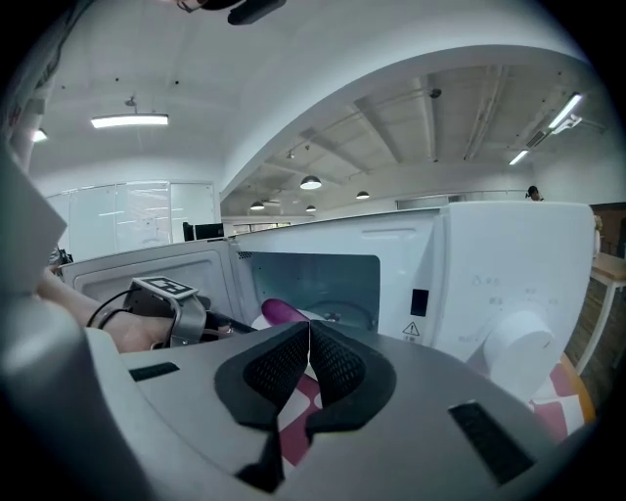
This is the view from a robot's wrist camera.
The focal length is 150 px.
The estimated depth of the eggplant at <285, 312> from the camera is 0.24 metres.
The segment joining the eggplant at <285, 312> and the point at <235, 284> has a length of 0.14 metres.
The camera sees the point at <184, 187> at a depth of 2.42 metres.
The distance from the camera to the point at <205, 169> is 2.65 metres.
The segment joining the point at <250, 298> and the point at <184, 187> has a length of 3.58 metres.
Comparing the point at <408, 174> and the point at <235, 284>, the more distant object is the point at <408, 174>.
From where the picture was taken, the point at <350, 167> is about 5.50 metres away.
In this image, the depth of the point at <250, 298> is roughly 0.33 metres.
